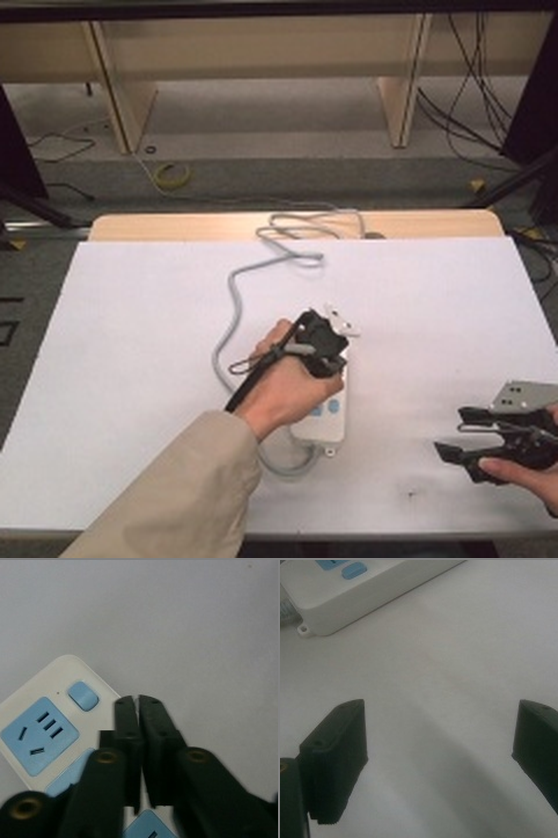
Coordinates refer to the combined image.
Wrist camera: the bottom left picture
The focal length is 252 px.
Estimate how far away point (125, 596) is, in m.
0.213
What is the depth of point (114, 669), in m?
0.188
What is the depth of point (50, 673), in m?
0.156
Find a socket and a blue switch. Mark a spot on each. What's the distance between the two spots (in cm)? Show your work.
Socket: at (38, 734), depth ≈ 14.1 cm
Blue switch: at (82, 694), depth ≈ 14.7 cm
Offset in the image plane ≈ 3.3 cm
Depth offset = 14.7 − 14.1 = 0.6 cm
Straight-line distance = √(offset in the image plane² + depth offset²) = √(3.3² + 0.6²) = 3.4 cm
